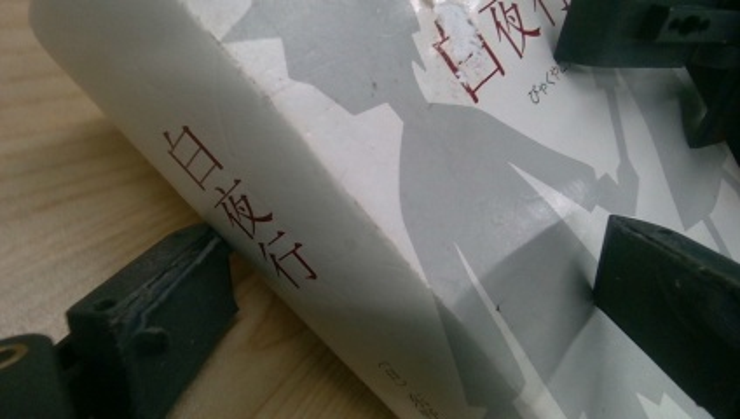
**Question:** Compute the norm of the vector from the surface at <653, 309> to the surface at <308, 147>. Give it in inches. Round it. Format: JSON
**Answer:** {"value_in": 3}

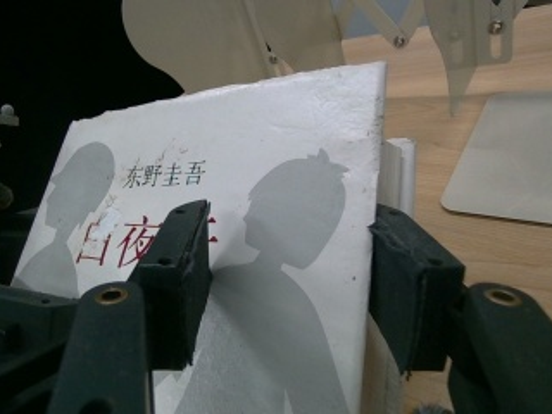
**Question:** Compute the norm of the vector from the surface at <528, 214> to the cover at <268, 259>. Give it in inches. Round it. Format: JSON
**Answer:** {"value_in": 6}

